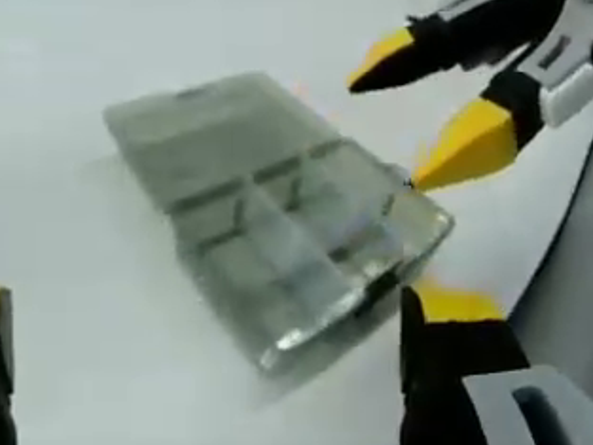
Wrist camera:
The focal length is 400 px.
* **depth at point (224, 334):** 239 mm
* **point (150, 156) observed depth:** 276 mm
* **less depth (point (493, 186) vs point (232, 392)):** Point (232, 392)
